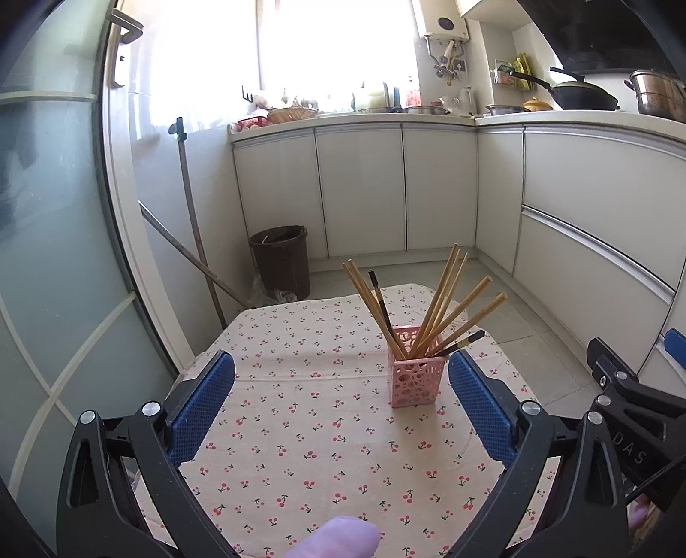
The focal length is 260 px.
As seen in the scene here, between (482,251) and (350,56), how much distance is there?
153.3 cm

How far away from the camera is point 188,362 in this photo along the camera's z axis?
19.58 inches

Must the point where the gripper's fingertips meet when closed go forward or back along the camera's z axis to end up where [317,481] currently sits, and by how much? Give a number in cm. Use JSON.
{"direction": "forward", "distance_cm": 12.6}

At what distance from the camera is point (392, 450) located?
289 mm

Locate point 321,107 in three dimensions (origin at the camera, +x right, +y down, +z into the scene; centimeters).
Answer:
(-14.1, -114.4, 148.0)

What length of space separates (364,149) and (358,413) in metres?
1.092

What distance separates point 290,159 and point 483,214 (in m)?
0.984

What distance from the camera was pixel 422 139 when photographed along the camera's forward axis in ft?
3.545

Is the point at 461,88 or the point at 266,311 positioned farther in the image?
the point at 461,88

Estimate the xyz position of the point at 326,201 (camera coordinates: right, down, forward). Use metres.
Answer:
(-0.076, -0.369, 1.212)

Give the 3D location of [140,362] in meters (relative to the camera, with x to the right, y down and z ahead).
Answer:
(-0.374, 0.152, 0.368)

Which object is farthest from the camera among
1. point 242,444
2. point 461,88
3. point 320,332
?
point 461,88

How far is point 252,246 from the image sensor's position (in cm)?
104.3

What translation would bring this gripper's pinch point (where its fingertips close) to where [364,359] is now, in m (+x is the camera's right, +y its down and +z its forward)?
(0.039, 0.103, 0.319)

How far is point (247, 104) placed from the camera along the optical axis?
1.246 meters

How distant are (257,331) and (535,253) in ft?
3.218

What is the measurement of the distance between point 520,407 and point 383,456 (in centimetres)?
28.9

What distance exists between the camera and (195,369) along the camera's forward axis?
1.478ft

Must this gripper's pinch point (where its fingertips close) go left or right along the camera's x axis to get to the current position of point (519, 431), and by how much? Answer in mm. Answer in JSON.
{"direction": "right", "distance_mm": 53}

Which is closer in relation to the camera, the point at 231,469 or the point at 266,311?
the point at 231,469

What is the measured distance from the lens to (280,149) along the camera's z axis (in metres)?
1.089

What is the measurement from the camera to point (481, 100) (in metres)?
1.247

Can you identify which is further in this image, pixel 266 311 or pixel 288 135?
pixel 288 135

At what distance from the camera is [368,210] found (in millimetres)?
1238

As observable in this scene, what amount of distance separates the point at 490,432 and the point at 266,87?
2028 millimetres

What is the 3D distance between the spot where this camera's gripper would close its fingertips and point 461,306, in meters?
0.201

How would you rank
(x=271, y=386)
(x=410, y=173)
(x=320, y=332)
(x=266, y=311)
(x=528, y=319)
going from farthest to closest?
(x=410, y=173) > (x=528, y=319) > (x=266, y=311) > (x=320, y=332) > (x=271, y=386)
